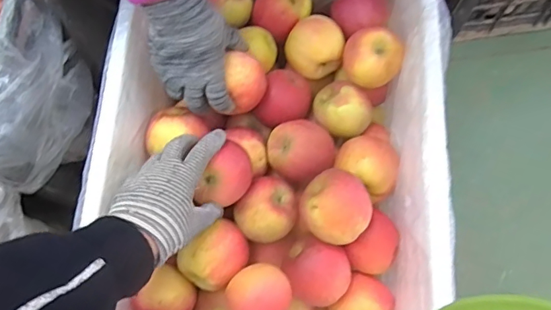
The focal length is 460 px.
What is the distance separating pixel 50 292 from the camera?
309mm

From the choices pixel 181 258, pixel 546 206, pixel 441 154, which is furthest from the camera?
pixel 546 206

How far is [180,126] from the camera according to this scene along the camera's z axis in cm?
52.6

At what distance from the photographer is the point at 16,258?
13.13 inches

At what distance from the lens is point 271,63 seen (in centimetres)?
59.3

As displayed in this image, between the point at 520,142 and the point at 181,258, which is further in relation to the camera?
the point at 520,142

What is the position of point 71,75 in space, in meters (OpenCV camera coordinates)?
(-0.260, -0.101, 0.589)

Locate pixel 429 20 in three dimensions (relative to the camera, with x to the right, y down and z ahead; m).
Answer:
(0.164, -0.143, 0.492)

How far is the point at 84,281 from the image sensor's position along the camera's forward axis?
0.332 metres

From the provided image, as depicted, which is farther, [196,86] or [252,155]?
[252,155]

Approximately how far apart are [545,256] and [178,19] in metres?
0.626

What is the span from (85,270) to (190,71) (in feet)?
0.771

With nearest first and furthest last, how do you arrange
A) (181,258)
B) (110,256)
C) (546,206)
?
(110,256) < (181,258) < (546,206)

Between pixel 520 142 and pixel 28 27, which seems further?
pixel 520 142

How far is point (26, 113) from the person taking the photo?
1.629ft

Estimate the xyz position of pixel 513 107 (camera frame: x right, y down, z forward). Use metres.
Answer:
(0.395, -0.079, 0.770)

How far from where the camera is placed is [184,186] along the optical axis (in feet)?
1.461

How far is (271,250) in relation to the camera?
1.873 ft

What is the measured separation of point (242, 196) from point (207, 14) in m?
0.199

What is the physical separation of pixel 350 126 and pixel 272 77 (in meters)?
0.114

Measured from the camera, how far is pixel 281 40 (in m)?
0.602

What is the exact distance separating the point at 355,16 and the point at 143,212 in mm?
349

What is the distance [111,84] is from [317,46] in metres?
0.246
